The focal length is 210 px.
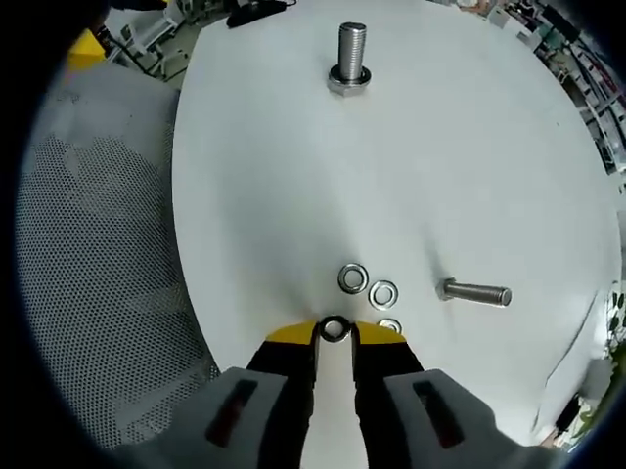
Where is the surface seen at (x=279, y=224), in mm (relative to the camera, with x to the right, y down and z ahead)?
(-32, -6, 134)

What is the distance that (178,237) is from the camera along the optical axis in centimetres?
13.4

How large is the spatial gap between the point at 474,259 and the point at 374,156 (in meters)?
0.109

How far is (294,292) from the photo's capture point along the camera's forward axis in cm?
12.7

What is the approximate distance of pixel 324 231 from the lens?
132mm

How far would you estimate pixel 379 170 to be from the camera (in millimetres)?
138

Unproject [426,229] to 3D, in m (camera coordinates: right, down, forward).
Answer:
(0.068, -0.003, 0.131)

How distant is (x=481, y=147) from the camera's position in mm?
141

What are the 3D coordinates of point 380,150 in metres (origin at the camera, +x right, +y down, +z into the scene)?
(0.038, -0.060, 0.141)

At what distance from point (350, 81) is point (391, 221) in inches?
4.65

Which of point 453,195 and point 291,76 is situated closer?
point 453,195

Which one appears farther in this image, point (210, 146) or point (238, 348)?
point (210, 146)

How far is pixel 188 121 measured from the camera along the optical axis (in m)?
0.153

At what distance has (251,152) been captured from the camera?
14.3cm

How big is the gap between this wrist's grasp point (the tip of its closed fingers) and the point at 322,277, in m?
0.031

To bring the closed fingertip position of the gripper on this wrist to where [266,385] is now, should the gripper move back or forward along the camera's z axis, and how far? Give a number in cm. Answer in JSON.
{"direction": "back", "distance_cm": 7.6}

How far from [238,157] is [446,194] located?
0.161m

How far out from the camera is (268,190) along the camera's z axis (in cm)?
13.8

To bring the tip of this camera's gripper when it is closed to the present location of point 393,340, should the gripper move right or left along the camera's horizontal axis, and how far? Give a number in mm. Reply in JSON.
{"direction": "right", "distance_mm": 19}

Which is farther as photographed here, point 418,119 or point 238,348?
point 418,119

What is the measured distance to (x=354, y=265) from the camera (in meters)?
0.128

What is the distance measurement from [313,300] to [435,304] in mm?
84

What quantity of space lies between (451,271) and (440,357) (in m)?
0.066

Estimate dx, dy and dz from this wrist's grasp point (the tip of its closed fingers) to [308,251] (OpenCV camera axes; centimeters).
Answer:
(-2.4, -4.4, 0.3)

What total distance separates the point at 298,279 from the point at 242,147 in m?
0.111
